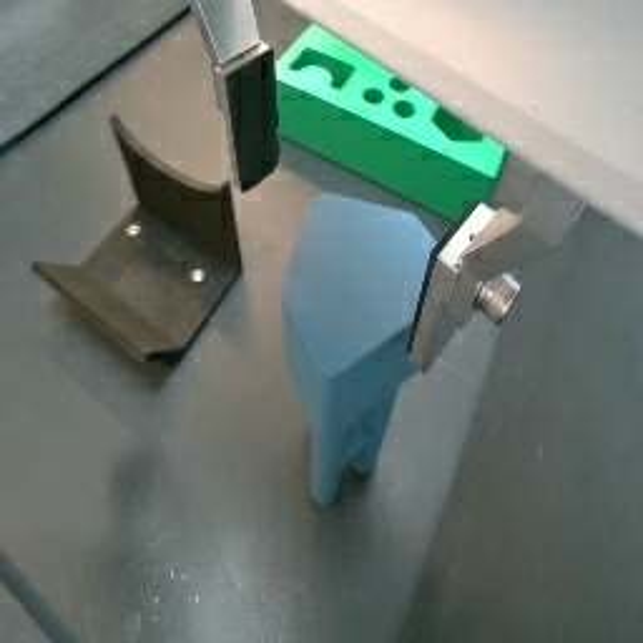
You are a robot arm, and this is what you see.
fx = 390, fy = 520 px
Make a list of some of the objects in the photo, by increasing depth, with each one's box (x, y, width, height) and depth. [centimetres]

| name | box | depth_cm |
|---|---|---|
| blue plastic block | [281, 196, 154, 309] | 14.7 |
| black curved bracket | [33, 118, 208, 244] | 32.6 |
| green block with holes | [276, 25, 229, 196] | 36.8 |

